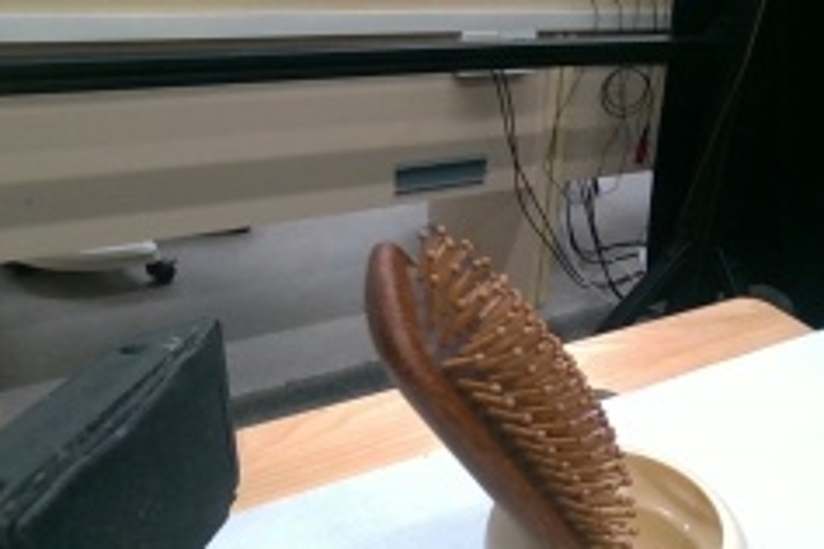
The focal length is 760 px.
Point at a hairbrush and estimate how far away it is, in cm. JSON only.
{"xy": [481, 370], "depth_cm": 20.7}
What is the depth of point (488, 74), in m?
1.545
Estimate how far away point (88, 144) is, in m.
1.232
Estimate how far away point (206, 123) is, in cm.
131.3
